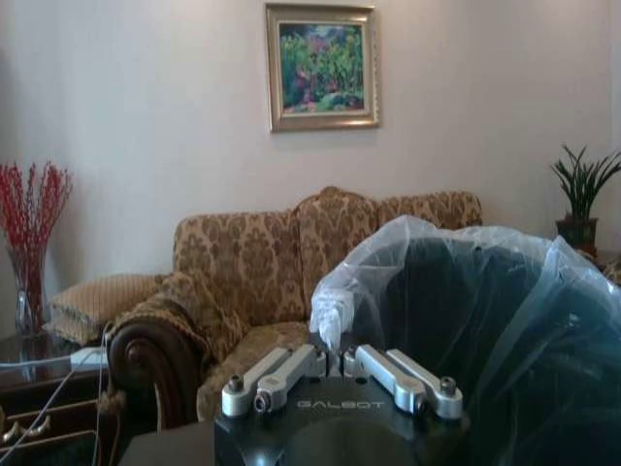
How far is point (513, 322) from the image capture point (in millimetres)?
275

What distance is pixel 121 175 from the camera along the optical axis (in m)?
2.044

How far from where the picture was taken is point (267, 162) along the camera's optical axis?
2.220 m

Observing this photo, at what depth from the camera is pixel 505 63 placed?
8.417 ft

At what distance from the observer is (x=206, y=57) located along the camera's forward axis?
2.130 metres

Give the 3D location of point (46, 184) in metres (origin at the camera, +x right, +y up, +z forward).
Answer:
(-1.635, 0.232, 1.911)

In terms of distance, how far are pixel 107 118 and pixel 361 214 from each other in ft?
5.596

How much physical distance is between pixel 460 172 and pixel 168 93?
2191 millimetres

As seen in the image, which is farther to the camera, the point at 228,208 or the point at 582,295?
the point at 228,208

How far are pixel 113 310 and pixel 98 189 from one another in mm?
804

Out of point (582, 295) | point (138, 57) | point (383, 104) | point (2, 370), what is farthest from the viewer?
point (383, 104)

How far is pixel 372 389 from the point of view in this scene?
0.183 m

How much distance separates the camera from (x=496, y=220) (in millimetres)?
2408

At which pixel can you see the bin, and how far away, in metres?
[466,310], 0.297 metres

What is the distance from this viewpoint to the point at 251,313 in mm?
1831

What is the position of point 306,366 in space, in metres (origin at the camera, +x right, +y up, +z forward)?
(-0.005, -0.062, 0.202)

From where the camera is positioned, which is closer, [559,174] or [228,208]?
[228,208]

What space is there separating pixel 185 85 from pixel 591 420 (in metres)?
2.320
